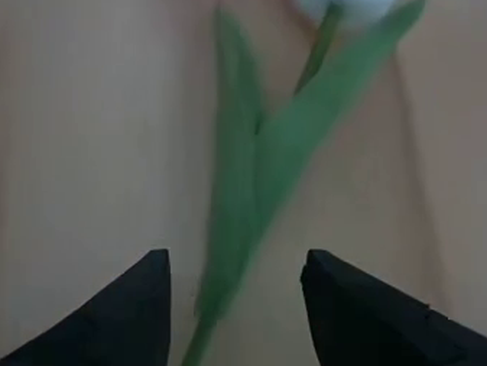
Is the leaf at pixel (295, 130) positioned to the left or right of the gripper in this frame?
Right for the leaf at pixel (295, 130).

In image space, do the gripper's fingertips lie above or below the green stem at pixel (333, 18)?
The gripper's fingertips appear below the green stem at pixel (333, 18) in the camera image.

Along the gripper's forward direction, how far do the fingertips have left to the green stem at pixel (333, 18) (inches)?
2.3 inches.

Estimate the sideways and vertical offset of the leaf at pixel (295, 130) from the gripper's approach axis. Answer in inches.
Aligning the claw with the leaf at pixel (295, 130) in the gripper's frame takes 0.7 inches right and 0.9 inches up.

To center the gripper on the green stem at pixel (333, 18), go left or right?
Right, judging by the image.

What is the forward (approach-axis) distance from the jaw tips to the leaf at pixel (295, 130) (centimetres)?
About 4.1 centimetres along the axis.

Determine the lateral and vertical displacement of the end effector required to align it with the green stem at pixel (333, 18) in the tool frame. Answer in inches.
It's 1.2 inches right and 2.1 inches up in the gripper's frame.

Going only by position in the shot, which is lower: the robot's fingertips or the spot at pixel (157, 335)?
In the shot, the spot at pixel (157, 335) appears lower than the robot's fingertips.

